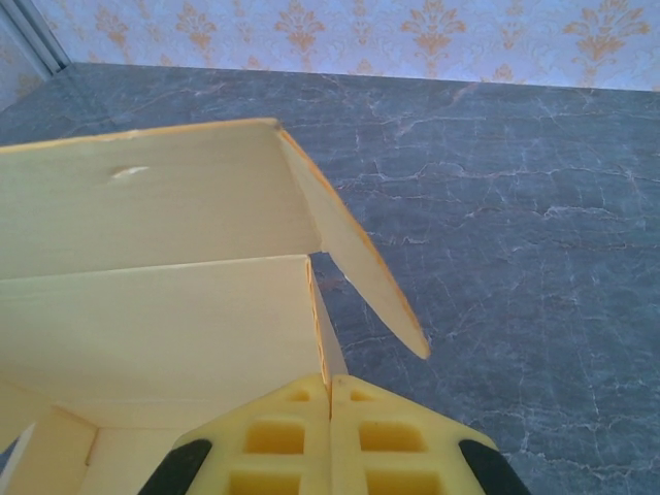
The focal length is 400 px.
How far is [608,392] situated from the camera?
7.44 inches

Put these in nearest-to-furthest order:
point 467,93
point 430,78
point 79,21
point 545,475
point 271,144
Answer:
point 271,144 < point 545,475 < point 467,93 < point 430,78 < point 79,21

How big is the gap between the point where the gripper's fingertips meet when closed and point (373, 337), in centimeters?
13.6

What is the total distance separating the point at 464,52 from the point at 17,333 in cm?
40.2

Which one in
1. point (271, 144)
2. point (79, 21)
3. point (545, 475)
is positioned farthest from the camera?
point (79, 21)

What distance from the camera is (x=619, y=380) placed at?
191 mm

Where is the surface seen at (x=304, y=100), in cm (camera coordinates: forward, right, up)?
(40.2, -2.9, 14.3)

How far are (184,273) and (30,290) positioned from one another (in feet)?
0.151

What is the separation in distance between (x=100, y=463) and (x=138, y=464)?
0.019 meters

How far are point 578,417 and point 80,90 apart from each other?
0.609 m

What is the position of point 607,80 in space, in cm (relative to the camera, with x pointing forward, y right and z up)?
(34.6, 23.7, 14.1)

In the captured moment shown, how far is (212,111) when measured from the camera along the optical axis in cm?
41.8

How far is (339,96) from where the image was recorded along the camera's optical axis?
395 millimetres

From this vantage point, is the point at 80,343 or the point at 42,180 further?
the point at 80,343

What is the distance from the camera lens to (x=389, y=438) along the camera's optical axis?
7.2 centimetres

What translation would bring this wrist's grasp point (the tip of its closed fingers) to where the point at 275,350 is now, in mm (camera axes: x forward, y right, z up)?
(37, -19, 1)

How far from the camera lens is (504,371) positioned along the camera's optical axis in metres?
0.203

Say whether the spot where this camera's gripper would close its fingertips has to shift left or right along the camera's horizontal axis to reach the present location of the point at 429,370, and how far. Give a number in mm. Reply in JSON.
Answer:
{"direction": "right", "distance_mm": 49}

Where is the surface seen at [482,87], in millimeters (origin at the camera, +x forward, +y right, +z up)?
(367, 136, 144)

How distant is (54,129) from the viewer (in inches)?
17.79

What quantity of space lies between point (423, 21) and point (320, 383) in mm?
387

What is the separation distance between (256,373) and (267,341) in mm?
23

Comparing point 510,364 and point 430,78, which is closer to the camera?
point 510,364

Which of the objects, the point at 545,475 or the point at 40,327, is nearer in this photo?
the point at 40,327

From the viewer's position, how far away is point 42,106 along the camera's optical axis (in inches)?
19.51

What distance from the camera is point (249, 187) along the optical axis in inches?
2.90

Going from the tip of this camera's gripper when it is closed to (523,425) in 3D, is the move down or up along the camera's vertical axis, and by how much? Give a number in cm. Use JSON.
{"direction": "down", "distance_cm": 4.9}
